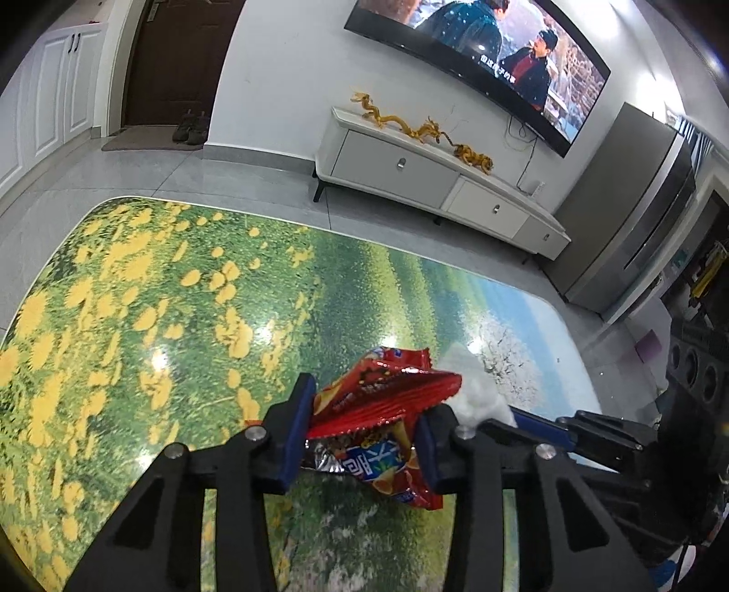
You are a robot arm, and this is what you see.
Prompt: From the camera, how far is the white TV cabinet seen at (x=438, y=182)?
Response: 1212 millimetres

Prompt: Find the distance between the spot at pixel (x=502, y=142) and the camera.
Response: 1308 millimetres

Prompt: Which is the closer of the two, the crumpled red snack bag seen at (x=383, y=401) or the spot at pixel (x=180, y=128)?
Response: The crumpled red snack bag seen at (x=383, y=401)

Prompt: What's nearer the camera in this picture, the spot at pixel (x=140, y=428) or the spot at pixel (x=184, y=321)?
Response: The spot at pixel (x=140, y=428)

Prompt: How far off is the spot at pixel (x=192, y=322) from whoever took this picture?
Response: 143 millimetres

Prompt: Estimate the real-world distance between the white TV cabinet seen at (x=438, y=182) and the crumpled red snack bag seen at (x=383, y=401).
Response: 1333 millimetres

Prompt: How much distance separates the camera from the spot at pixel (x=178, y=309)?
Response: 144 millimetres

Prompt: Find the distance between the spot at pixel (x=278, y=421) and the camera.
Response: 86 millimetres

